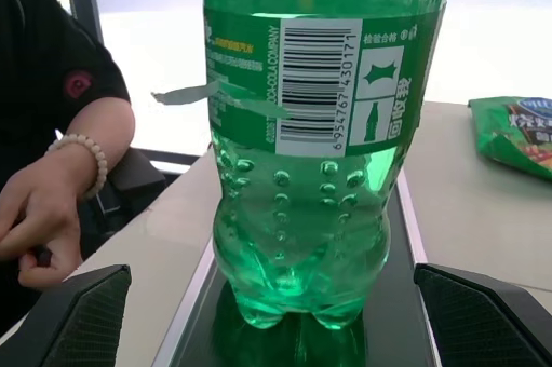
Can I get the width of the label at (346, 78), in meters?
0.030 meters
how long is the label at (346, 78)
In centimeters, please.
4.7 centimeters
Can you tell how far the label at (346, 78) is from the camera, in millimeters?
92 millimeters
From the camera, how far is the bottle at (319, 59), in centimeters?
9.0 centimeters
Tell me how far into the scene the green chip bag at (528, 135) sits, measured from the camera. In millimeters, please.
405 millimeters
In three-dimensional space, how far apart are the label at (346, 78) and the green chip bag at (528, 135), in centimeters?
41.1 centimeters
